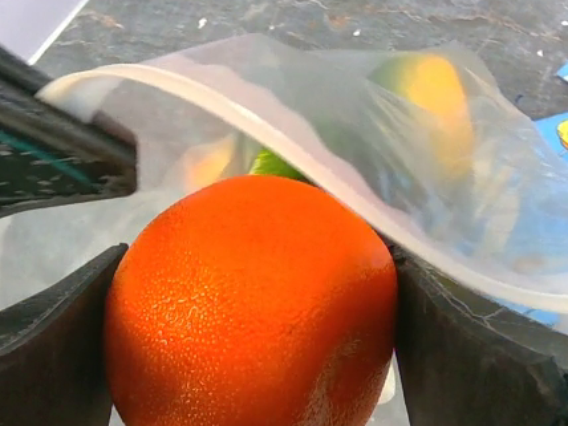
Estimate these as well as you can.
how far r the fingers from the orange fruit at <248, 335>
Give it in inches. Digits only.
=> 2.3
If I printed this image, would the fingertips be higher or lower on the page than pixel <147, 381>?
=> higher
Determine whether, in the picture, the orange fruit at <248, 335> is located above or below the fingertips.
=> below
